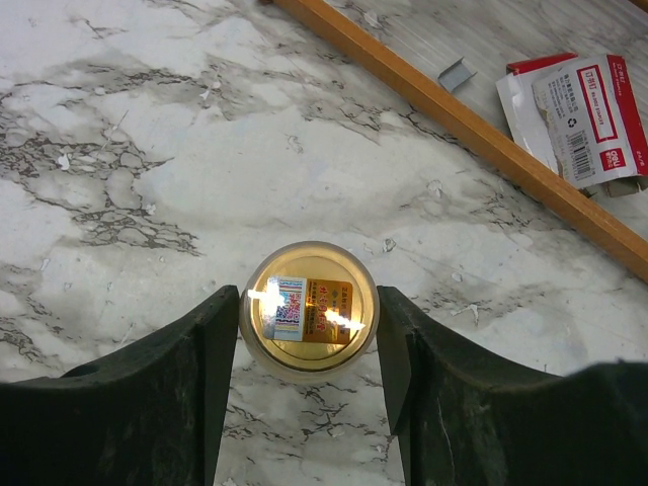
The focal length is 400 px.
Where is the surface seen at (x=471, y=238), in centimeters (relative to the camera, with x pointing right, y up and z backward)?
(8.3, 0.4, -22.6)

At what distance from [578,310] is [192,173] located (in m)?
0.23

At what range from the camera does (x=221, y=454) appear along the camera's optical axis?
0.19 metres

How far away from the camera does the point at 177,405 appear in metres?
0.08

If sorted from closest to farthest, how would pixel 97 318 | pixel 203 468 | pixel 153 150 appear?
1. pixel 203 468
2. pixel 97 318
3. pixel 153 150

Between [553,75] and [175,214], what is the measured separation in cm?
22.1

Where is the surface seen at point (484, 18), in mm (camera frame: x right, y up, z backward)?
(106, 151, -263)

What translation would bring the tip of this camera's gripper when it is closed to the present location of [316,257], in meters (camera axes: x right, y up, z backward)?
(0.004, 0.014, 0.030)

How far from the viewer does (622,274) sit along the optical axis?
9.02 inches

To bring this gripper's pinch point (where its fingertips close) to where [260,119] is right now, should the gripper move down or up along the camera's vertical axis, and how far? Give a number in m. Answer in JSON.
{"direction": "up", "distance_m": 0.091}

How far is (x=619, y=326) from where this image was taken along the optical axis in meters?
0.22

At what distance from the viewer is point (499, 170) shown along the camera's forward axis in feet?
0.78

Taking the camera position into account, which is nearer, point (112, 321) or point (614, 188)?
point (112, 321)

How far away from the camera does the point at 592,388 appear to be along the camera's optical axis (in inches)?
1.45

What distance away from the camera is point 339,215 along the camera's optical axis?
22.3 centimetres

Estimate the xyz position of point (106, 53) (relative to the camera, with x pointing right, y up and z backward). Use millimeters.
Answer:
(-130, 114, -234)

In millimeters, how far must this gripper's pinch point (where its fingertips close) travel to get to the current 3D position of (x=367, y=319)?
40

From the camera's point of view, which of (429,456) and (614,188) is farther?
(614,188)

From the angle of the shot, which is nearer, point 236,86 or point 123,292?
point 123,292

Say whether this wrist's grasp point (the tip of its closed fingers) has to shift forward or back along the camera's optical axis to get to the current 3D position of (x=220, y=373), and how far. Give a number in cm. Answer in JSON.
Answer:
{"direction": "back", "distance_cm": 3.2}

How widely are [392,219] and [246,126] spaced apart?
0.10 meters

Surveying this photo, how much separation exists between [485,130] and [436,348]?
6.32 inches

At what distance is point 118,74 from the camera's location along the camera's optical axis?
231 mm

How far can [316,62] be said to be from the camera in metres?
0.24

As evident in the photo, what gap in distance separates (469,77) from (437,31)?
0.04 meters

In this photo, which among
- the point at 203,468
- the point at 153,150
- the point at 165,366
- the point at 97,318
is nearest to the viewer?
the point at 165,366

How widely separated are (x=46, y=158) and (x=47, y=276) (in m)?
0.07
